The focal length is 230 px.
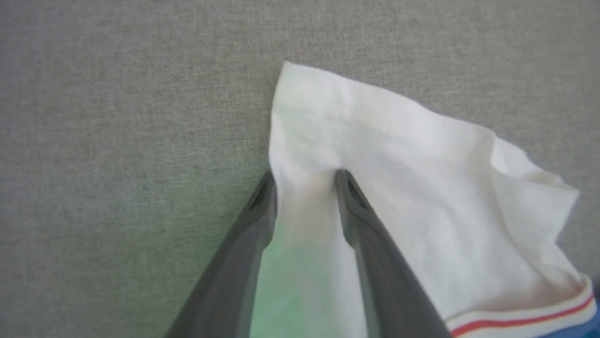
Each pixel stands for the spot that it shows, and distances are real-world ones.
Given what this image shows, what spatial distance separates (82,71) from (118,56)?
0.054 ft

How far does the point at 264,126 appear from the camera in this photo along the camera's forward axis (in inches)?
3.88

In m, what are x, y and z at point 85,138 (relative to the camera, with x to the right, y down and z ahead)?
(-0.087, -0.009, 0.090)

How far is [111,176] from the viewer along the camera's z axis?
0.299ft

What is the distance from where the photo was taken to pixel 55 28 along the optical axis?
8.8 cm

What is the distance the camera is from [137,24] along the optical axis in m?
0.091

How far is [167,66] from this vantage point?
92 millimetres

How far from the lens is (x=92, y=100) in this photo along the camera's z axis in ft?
0.295

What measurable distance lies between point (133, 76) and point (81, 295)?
9.4 centimetres

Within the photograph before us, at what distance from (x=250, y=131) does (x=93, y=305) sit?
99 mm

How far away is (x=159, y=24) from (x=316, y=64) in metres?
0.067

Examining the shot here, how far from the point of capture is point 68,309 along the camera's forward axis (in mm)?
90

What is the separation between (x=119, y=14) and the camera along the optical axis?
0.295 feet

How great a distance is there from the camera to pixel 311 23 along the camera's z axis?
10.3 cm

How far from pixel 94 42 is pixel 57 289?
0.105 meters

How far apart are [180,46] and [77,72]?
0.144ft

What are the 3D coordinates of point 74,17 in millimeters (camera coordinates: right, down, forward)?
(-93, -59, 89)

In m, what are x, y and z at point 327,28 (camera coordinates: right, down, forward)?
(0.013, -0.061, 0.105)
